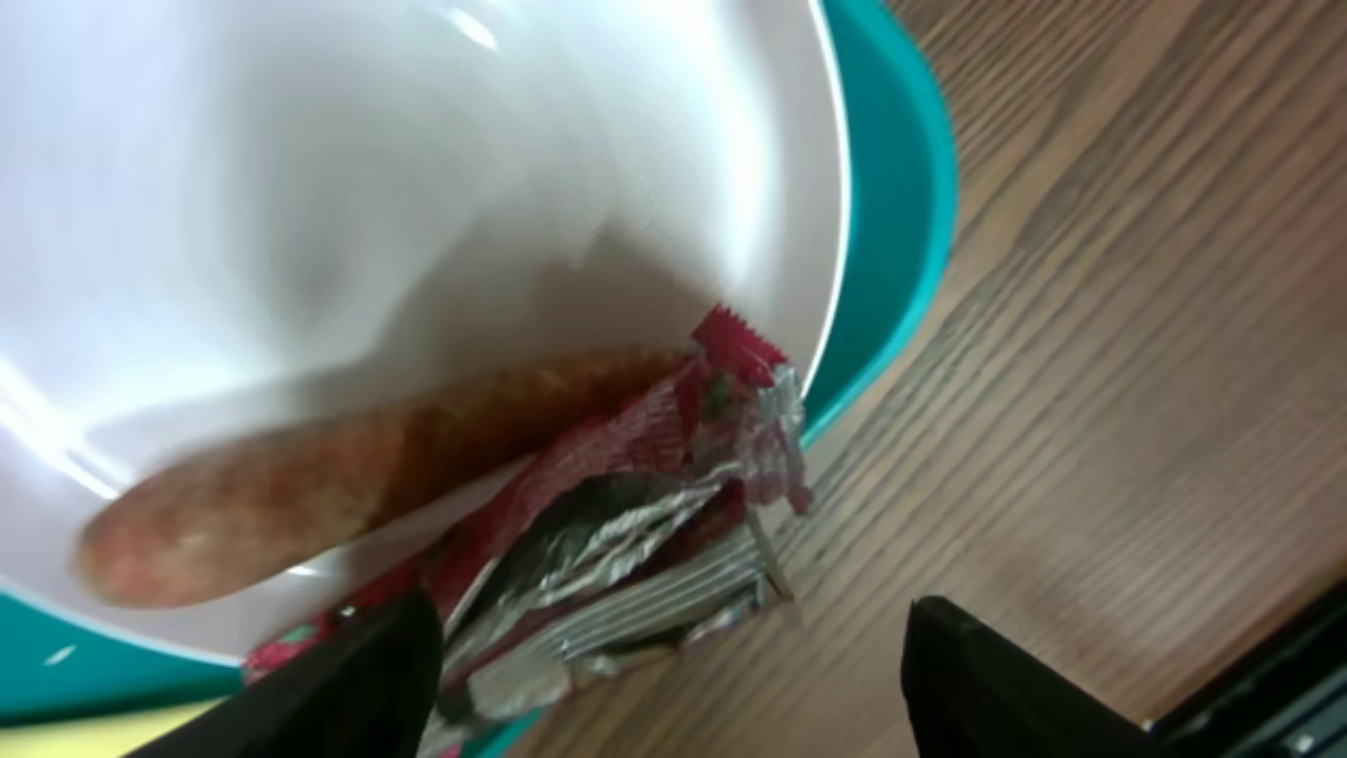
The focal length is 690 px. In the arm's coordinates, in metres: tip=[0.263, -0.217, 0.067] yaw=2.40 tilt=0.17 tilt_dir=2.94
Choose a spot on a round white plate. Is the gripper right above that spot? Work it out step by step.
Round white plate: at (358, 198)
Spot straight below the gripper: (668, 623)
Gap right in the image ≈ -0.052 m
Gap up in the image ≈ 0.051 m
Image right, in the arm's axes = (cos(yaw), sin(yaw)) = (cos(2.40), sin(2.40)) = (-0.737, 0.675)
Image up, in the arm's axes = (-sin(yaw), cos(yaw)) = (-0.675, -0.737)
Move = gap right × image right + gap up × image up = -0.052 × (-0.737, 0.675) + 0.051 × (-0.675, -0.737) = (0.004, -0.073) m
Target = tip + move = (0.263, -0.217) + (0.004, -0.073) = (0.267, -0.290) m
Length of the move = √(0.004² + (-0.073)²) = 0.073 m
Lined up (within 0.02 m)? 0.073 ≥ 0.02, so no
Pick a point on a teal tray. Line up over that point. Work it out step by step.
Teal tray: at (114, 676)
Spot straight below the gripper: (668, 623)
Gap right in the image ≈ -0.127 m
Gap up in the image ≈ -0.062 m
Image right, in the arm's axes = (cos(yaw), sin(yaw)) = (cos(2.40), sin(2.40)) = (-0.737, 0.675)
Image up, in the arm's axes = (-sin(yaw), cos(yaw)) = (-0.675, -0.737)
Move = gap right × image right + gap up × image up = -0.127 × (-0.737, 0.675) + (-0.062) × (-0.675, -0.737) = (0.135, -0.040) m
Target = tip + move = (0.263, -0.217) + (0.135, -0.040) = (0.398, -0.257) m
Length of the move = √(0.135² + (-0.040)²) = 0.141 m
Lined up to begin with (within 0.02 m)? 0.141 ≥ 0.02, so no
